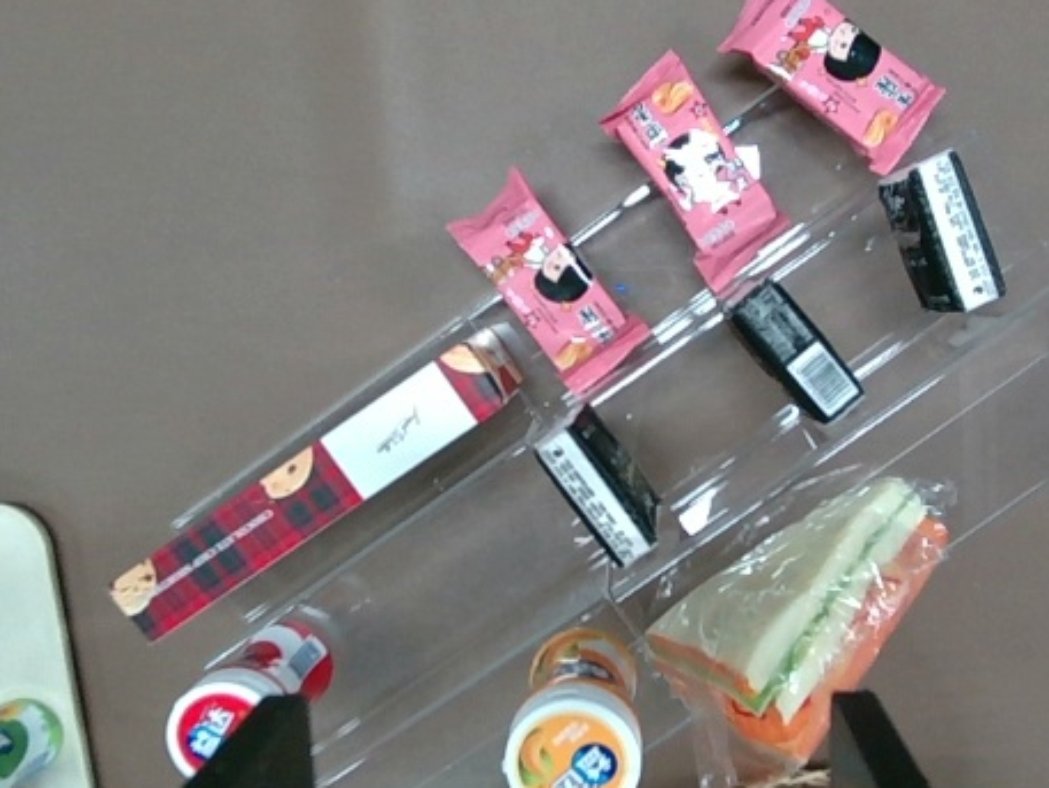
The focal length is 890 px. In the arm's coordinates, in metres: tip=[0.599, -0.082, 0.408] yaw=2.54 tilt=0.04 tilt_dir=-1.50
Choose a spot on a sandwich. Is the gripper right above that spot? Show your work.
Sandwich: pixel (811, 614)
Going straight down, the gripper lands at: (640, 417)
Offset right in the picture ≈ 0.073 m
Offset up in the picture ≈ -0.053 m
Picture right, in the arm's axes = (cos(yaw), sin(yaw)) = (cos(2.54), sin(2.54)) = (-0.824, 0.566)
Picture up, in the arm's axes = (-sin(yaw), cos(yaw)) = (-0.566, -0.824)
Move = offset right · picture right + offset up · picture up = 0.073 · (-0.824, 0.566) + (-0.053) · (-0.566, -0.824) = (-0.030, 0.085) m
New position = tip + move = (0.599, -0.082) + (-0.030, 0.085) = (0.569, 0.003) m
Distance to move = √((-0.030)² + 0.085²) = 0.090 m
Lined up (within 0.02 m)? 0.090 ≥ 0.02, so no
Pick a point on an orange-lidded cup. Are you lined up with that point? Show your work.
Orange-lidded cup: pixel (570, 752)
Going straight down, the gripper lands at: (640, 417)
Offset right in the picture ≈ -0.024 m
Offset up in the picture ≈ -0.106 m
Picture right, in the arm's axes = (cos(yaw), sin(yaw)) = (cos(2.54), sin(2.54)) = (-0.824, 0.566)
Picture up, in the arm's axes = (-sin(yaw), cos(yaw)) = (-0.566, -0.824)
Move = offset right · picture right + offset up · picture up = -0.024 · (-0.824, 0.566) + (-0.106) · (-0.566, -0.824) = (0.080, 0.074) m
New position = tip + move = (0.599, -0.082) + (0.080, 0.074) = (0.679, -0.008) m
Distance to move = √(0.080² + 0.074²) = 0.109 m
Lined up (within 0.02 m)? 0.109 ≥ 0.02, so no
